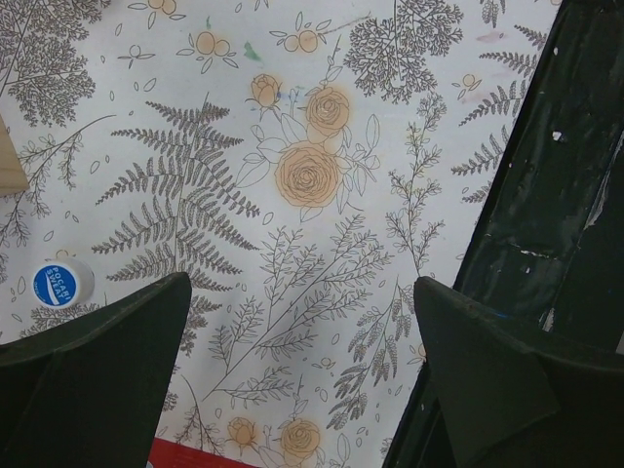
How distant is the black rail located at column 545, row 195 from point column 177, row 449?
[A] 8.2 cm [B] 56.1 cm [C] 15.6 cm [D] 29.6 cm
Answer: D
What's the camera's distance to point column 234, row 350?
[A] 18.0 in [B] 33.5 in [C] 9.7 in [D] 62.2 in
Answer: C
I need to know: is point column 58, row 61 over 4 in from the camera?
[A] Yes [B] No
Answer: A
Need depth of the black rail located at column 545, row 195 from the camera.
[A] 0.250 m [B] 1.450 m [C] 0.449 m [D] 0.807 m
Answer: A
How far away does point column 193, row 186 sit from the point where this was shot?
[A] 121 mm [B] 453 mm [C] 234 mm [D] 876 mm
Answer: C
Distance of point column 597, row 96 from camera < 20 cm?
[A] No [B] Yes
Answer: A
